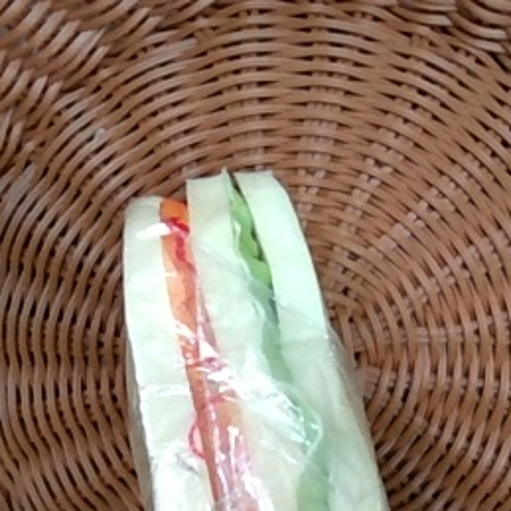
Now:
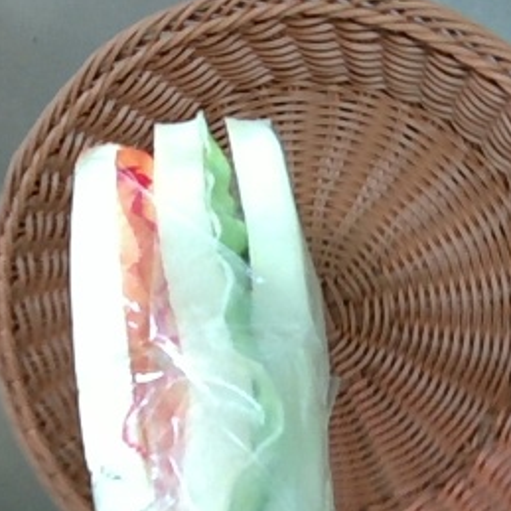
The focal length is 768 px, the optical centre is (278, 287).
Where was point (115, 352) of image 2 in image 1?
moved
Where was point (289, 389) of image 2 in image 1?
moved
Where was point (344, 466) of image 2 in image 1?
out of view
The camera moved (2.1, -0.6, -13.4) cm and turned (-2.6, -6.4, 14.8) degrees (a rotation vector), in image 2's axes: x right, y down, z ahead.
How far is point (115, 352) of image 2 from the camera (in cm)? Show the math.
In image 1: it moved, so can't triangulate
Depth ≈ 14.7 cm
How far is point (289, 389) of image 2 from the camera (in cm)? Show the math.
In image 1: it moved, so can't triangulate
Depth ≈ 14.1 cm
